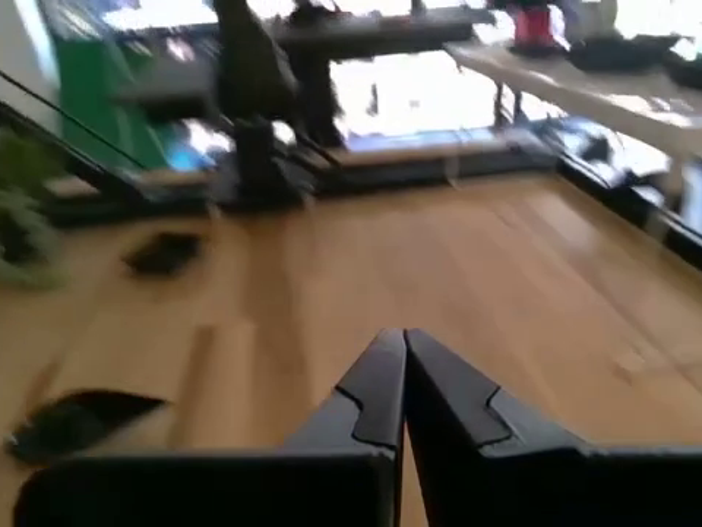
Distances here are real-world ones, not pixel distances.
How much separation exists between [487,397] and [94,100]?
108.24 inches

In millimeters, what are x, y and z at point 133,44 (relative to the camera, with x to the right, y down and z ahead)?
(-1240, -1250, 2735)

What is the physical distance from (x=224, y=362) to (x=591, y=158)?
48.2cm

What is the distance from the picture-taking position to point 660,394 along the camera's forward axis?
0.886 feet

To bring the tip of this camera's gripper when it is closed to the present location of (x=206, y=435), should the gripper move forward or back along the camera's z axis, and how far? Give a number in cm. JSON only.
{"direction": "forward", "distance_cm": 16.4}

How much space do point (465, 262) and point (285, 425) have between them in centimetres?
22.0

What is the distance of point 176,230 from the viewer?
1.704 ft

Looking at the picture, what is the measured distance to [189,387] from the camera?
0.309m

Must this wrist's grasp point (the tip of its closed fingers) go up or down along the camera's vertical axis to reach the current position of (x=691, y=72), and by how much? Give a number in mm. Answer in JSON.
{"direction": "up", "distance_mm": 144}

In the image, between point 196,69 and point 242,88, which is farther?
point 196,69

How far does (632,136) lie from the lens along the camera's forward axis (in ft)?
0.783

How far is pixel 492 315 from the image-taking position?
34.9 cm

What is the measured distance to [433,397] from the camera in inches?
2.97

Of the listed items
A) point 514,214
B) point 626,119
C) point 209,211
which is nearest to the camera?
point 626,119

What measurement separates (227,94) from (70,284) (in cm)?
23.6

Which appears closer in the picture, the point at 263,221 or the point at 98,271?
the point at 98,271

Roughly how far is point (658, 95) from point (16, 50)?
2908 mm

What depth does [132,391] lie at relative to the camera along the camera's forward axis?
0.309m

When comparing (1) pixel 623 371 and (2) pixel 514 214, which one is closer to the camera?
(1) pixel 623 371

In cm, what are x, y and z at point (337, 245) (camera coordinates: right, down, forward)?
(-1.3, -1.8, 46.4)

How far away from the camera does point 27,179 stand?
0.459m

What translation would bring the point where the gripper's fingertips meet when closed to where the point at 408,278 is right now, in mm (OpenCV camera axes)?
(36, -6, 294)

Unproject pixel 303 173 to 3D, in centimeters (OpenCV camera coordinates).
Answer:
(-5.5, -10.6, 56.4)

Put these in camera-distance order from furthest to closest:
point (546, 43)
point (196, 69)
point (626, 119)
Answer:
point (196, 69) > point (546, 43) > point (626, 119)

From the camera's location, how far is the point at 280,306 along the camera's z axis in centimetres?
38.1

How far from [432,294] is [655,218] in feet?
0.767

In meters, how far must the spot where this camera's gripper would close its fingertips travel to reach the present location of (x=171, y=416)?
0.228
